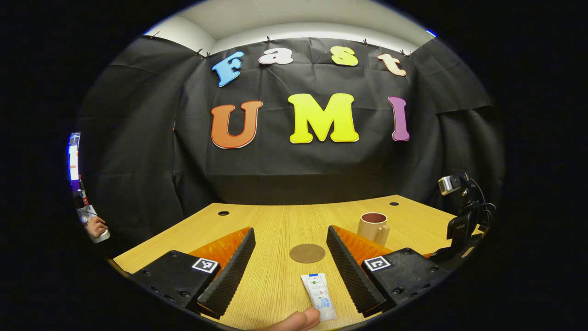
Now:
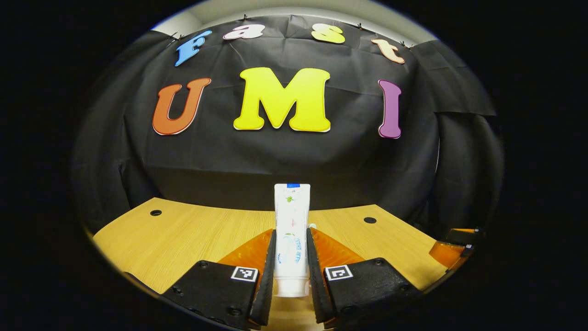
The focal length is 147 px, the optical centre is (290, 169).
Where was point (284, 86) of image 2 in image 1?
[323, 109]
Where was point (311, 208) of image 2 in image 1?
[350, 200]
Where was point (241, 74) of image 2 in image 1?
[289, 99]
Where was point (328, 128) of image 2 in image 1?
[357, 139]
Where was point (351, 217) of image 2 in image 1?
[380, 203]
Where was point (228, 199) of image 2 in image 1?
[287, 196]
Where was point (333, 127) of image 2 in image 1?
[360, 137]
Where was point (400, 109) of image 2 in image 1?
[407, 117]
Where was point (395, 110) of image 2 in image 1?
[403, 119]
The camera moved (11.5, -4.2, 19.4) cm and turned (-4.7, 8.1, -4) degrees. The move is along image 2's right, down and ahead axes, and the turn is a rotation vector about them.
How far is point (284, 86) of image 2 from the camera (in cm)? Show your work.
Same point in image 1: (323, 109)
Lens distortion: too large to triangulate
Depth ≈ 45.5 cm
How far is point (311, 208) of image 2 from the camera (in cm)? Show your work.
Same point in image 1: (350, 200)
Lens distortion: too large to triangulate
Depth ≈ 56.4 cm
